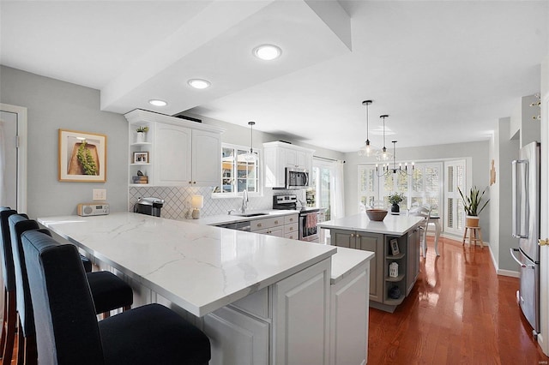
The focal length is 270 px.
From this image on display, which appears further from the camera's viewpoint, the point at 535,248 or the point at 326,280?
the point at 535,248

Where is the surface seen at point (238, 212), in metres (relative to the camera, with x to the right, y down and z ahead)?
(-0.60, 0.51, 4.48)

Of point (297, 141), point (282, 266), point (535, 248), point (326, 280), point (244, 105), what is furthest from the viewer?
point (297, 141)

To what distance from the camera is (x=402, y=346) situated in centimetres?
220

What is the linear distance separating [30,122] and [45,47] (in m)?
0.78

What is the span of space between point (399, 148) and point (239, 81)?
636cm

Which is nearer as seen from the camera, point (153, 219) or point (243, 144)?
point (153, 219)

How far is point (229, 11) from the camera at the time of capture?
142cm

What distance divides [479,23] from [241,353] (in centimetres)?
233

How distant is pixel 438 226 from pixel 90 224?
5362 mm

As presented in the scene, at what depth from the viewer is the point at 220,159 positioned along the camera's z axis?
3918 mm

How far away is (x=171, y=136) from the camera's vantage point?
3193 mm

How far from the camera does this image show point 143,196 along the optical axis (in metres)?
3.27

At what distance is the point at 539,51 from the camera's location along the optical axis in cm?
210

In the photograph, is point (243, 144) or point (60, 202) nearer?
point (60, 202)

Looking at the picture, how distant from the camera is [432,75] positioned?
8.39ft

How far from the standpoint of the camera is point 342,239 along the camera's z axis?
10.0 ft

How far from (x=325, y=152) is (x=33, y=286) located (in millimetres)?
6894

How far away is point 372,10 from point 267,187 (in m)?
3.79

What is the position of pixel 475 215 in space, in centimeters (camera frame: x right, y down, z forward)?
(446, 73, 591)

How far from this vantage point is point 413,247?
3.30 metres

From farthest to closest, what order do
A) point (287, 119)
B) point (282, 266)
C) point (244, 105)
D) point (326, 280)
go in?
point (287, 119) > point (244, 105) > point (326, 280) > point (282, 266)

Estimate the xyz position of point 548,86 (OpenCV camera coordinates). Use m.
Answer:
(2.14, -0.75, 2.08)
